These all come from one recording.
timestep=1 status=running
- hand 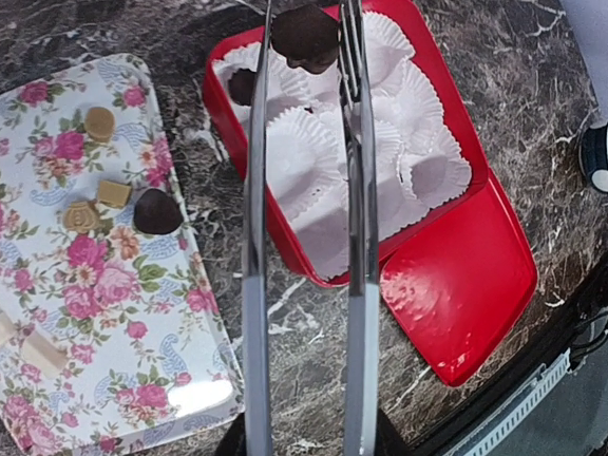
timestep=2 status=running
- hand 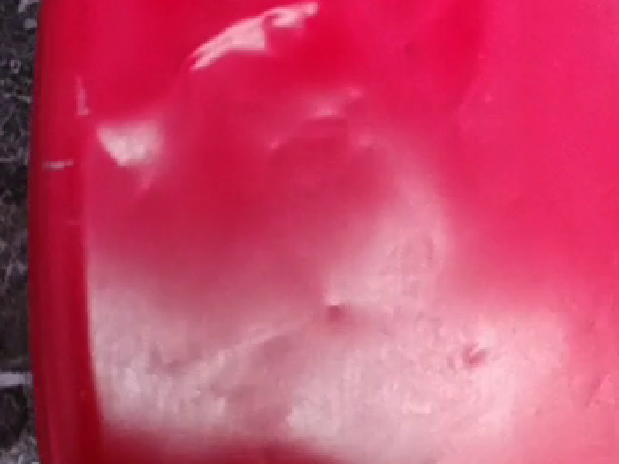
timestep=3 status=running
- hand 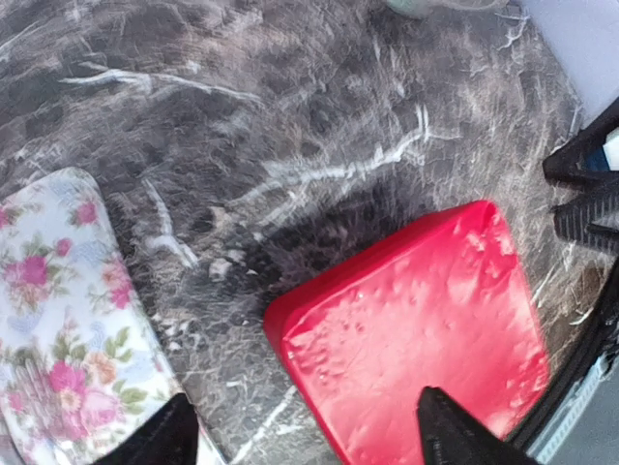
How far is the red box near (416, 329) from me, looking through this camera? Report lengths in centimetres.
18.6 cm
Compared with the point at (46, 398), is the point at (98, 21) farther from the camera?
Yes
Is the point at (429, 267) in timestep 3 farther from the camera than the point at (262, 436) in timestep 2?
Yes
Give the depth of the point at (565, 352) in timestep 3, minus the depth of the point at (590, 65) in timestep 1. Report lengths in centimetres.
-14.3 cm
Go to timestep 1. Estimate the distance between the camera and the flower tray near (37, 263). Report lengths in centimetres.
21.8 cm
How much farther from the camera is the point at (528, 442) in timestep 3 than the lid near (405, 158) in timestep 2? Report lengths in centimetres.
19.8 cm
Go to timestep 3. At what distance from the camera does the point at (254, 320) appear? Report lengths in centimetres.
22.5 cm
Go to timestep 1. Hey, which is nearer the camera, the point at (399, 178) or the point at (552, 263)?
The point at (399, 178)
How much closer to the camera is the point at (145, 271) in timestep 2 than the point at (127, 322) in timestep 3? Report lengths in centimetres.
13.0 cm
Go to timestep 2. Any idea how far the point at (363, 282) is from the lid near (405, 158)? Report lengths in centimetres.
1.8 cm
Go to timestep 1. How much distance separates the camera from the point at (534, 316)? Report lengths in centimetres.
40.1 cm
